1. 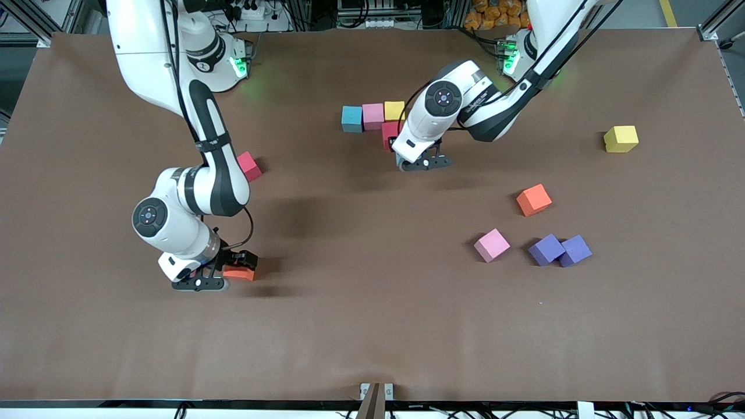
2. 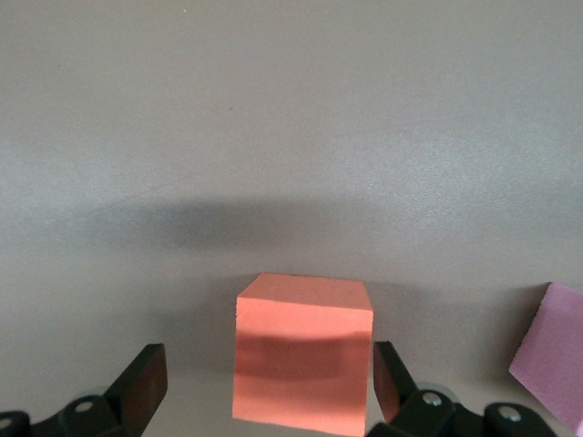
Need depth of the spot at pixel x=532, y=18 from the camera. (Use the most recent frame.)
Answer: Approximately 0.195 metres.
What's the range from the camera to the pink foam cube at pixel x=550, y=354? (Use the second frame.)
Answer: Approximately 0.182 metres.
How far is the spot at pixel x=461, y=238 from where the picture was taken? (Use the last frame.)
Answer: Approximately 0.206 metres.
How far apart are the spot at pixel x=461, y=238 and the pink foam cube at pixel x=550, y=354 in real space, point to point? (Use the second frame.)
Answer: Approximately 0.073 metres.
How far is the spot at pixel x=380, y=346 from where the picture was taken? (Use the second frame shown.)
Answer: Approximately 0.140 metres.
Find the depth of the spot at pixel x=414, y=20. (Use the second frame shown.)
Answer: Approximately 0.202 metres.
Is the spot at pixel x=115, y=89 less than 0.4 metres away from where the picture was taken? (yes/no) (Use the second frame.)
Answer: Yes.
